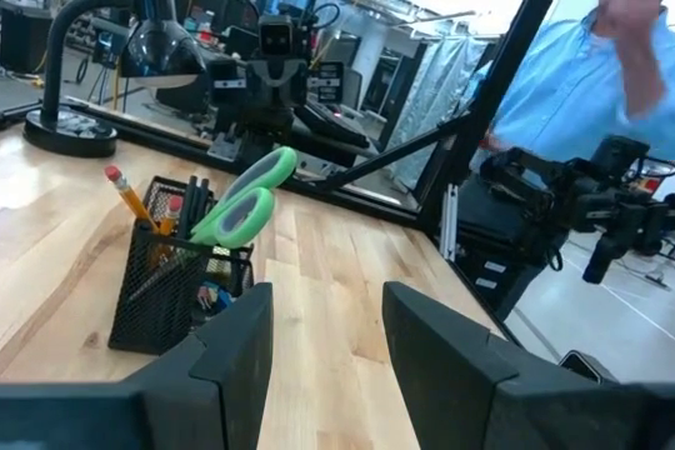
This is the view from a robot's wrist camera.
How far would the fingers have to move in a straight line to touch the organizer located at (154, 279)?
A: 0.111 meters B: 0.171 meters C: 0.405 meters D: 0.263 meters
B
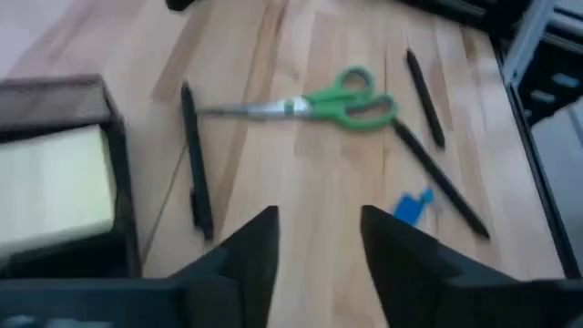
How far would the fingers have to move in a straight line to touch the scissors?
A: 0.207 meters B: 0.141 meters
A
